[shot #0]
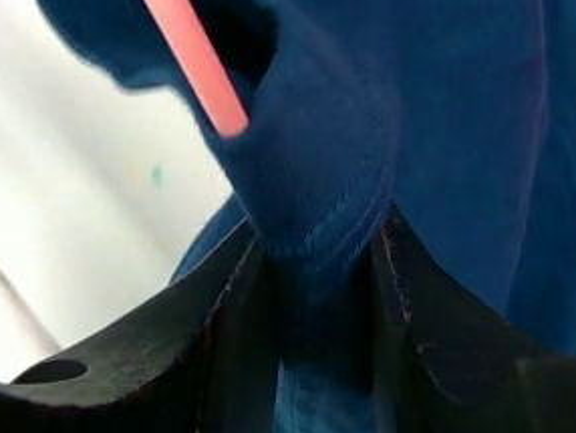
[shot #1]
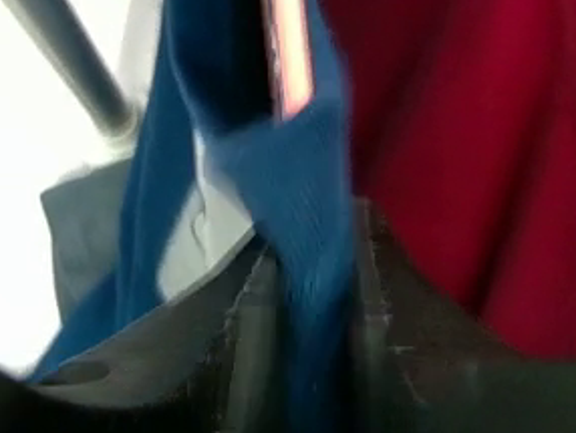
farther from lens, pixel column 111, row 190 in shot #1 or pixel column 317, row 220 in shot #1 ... pixel column 111, row 190 in shot #1
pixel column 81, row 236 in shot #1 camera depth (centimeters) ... 48.5
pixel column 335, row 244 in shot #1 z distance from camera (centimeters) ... 11.4
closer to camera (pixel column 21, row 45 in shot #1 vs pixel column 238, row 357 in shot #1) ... pixel column 238, row 357 in shot #1
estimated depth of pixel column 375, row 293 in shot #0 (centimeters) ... 11.3
